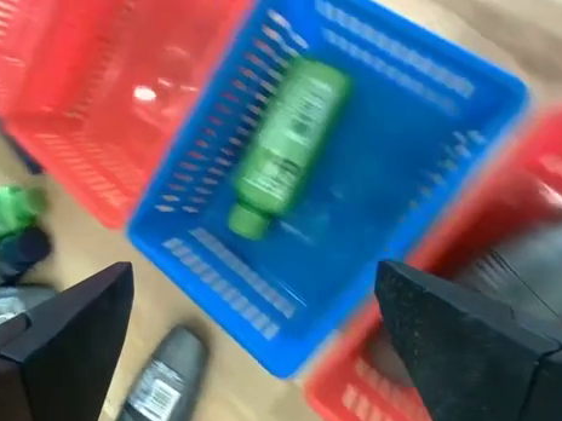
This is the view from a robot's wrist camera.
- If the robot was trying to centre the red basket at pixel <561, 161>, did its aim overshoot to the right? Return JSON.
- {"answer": "no"}
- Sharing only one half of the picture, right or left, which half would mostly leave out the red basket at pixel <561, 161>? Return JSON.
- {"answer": "left"}
